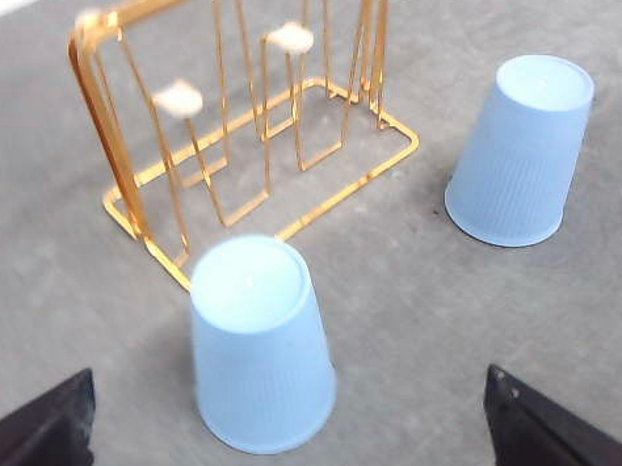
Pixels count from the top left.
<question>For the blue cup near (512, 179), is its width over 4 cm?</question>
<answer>yes</answer>
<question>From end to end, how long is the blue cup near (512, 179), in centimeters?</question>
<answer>12.5 cm</answer>
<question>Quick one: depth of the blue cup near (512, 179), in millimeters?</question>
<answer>384 mm</answer>
